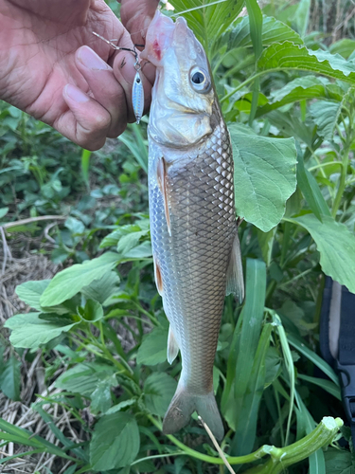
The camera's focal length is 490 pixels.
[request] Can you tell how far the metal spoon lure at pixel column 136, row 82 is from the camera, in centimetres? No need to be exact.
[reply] It's 31cm away.
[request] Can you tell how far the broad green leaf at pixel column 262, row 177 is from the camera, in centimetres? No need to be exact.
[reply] It's 34cm away.
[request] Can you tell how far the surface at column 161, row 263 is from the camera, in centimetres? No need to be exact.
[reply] It's 35cm away.
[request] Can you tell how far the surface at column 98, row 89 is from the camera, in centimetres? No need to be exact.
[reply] It's 35cm away.
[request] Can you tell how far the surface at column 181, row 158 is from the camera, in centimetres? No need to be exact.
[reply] It's 33cm away.
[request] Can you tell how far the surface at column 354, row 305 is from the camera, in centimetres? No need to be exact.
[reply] It's 45cm away.
